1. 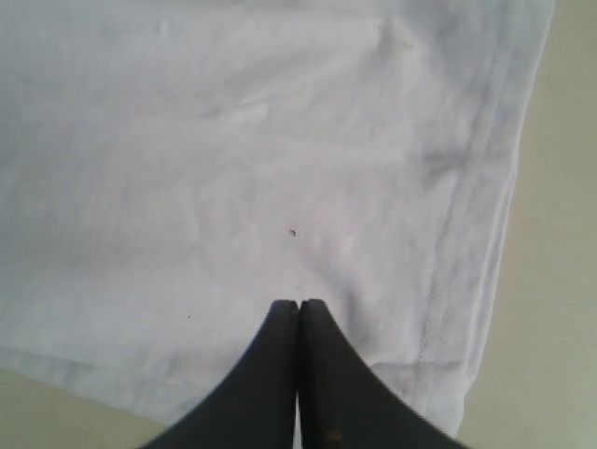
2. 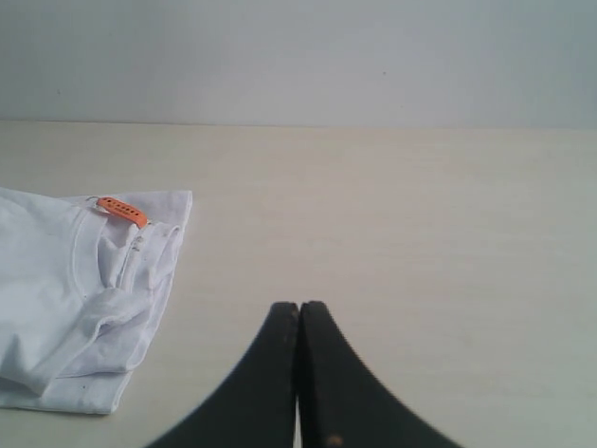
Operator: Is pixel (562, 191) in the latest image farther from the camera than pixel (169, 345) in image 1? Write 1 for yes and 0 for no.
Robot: 1
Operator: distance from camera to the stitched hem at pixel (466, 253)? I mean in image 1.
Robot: 215 mm
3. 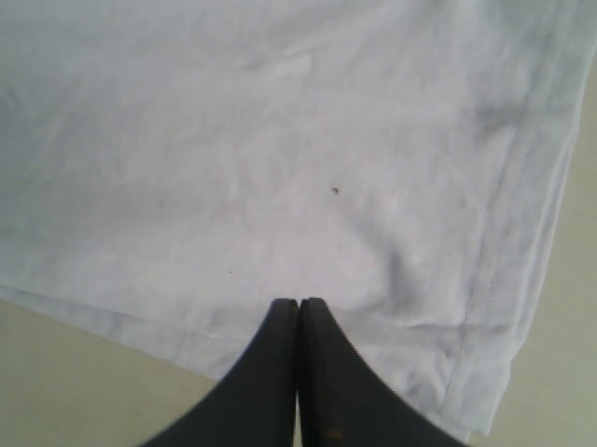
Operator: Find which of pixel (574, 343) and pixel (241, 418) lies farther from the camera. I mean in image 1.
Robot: pixel (574, 343)
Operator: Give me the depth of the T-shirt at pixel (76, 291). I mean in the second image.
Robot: 372 mm
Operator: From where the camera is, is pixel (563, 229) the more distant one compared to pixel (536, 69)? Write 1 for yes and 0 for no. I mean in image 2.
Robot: 0
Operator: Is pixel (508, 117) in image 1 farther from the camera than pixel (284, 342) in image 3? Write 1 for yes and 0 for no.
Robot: 1
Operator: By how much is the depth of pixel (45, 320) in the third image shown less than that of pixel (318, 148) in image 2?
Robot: 385 mm
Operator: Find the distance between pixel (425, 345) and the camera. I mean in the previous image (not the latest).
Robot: 351 mm
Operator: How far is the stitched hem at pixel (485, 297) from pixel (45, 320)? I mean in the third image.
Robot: 205 mm
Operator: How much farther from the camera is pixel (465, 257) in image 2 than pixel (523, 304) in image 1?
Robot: 219 mm
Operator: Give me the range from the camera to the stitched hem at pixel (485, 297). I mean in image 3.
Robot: 208 mm
